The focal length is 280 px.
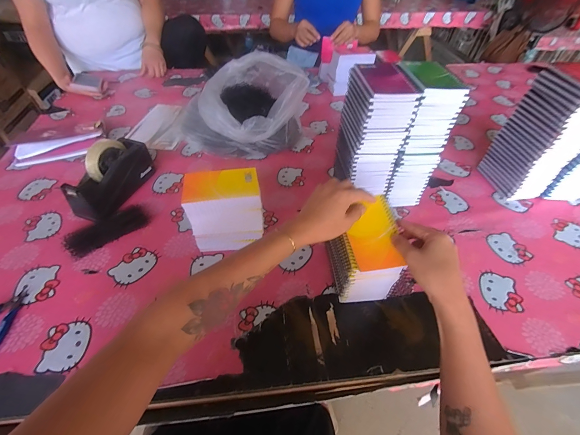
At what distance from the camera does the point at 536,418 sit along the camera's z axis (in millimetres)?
1159

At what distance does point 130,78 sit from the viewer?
1175 millimetres

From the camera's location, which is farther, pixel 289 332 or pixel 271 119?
pixel 271 119

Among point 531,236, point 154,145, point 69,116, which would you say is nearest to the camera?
point 531,236

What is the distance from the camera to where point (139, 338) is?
28.8 centimetres

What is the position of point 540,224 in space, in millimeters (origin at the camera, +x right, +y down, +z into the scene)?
(597, 16, 677)

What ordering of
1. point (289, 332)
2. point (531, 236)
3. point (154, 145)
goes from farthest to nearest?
point (154, 145) > point (531, 236) > point (289, 332)

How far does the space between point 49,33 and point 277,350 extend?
4.947ft

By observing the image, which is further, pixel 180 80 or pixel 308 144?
pixel 180 80

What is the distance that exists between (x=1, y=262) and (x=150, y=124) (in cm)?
54.6

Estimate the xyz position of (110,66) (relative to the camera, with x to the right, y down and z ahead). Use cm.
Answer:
(-77.8, -65.5, 120.9)

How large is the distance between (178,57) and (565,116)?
132.7cm

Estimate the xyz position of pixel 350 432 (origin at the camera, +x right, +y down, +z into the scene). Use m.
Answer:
(0.243, 0.860, 1.132)

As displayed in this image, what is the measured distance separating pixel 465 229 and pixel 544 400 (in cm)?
108.1

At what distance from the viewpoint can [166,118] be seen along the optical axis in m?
0.93

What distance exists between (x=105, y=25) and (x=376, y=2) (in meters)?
1.13

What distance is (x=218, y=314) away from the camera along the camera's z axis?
0.35 m

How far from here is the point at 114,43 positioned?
1167 mm

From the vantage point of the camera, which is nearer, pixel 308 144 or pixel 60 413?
pixel 60 413

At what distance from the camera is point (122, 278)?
21.43 inches

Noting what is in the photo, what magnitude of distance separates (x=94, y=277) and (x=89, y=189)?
20.2cm

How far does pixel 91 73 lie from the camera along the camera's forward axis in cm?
118.9

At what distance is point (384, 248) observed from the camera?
44.0 centimetres
